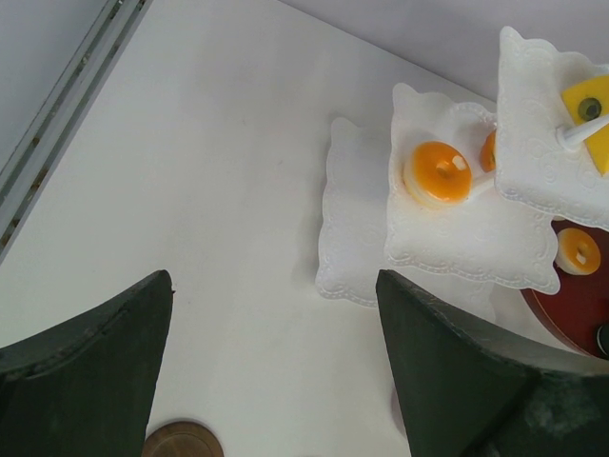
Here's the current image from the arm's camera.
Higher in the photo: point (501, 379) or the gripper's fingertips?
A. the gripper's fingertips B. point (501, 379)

A

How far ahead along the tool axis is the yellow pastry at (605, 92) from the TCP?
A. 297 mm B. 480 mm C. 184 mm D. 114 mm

C

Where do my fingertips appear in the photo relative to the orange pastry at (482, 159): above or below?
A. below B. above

A

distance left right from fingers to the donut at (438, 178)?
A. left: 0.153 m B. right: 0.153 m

B

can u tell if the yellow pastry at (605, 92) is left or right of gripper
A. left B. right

B

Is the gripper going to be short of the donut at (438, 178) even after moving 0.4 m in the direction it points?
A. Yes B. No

B

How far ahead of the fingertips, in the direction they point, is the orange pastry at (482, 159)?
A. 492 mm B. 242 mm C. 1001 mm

B

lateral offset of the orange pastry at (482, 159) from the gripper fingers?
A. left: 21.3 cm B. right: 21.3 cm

B

